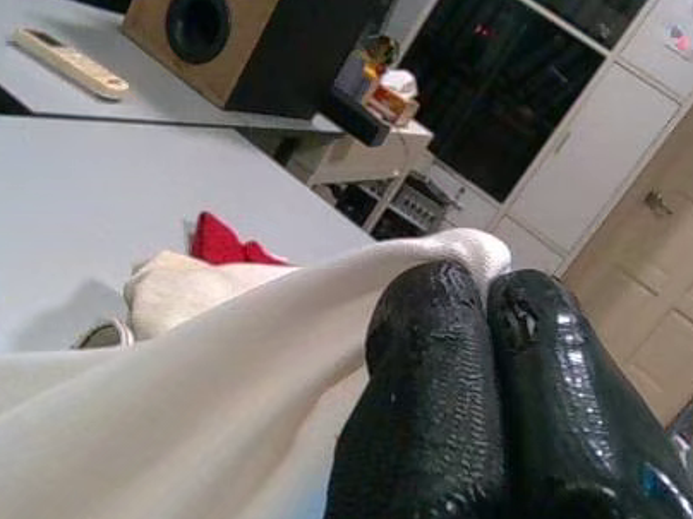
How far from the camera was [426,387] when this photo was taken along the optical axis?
65 mm

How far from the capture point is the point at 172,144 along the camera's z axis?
826 millimetres

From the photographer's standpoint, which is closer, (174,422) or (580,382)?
(580,382)

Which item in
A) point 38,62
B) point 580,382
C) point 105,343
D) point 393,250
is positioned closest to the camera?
point 580,382

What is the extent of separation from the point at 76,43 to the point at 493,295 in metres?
0.92

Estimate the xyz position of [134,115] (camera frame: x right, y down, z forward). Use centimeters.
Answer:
(-24.0, -16.4, 82.5)

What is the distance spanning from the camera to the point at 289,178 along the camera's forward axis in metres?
0.93

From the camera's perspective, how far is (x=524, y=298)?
0.265ft

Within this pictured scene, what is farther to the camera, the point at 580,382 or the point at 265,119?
the point at 265,119

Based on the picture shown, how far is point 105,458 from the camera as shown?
4.80 inches

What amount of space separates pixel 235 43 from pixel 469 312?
0.94m

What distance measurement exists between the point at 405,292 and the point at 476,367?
0.02 m

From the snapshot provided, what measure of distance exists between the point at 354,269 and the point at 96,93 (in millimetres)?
784

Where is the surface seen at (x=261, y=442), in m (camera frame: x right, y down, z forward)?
(-0.012, 0.028, 0.107)

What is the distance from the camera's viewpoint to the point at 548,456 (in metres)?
0.06

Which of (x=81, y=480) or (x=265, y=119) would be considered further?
(x=265, y=119)

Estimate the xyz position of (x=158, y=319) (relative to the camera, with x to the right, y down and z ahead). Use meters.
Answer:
(-0.101, 0.033, 0.393)

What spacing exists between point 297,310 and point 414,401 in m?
0.06

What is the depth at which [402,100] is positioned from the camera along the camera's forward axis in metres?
1.43

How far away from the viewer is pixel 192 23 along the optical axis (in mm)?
976

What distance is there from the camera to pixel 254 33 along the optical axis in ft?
3.10

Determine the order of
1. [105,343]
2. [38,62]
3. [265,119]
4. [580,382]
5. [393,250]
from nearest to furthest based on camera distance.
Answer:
[580,382]
[393,250]
[105,343]
[38,62]
[265,119]

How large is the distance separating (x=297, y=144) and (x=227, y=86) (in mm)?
319
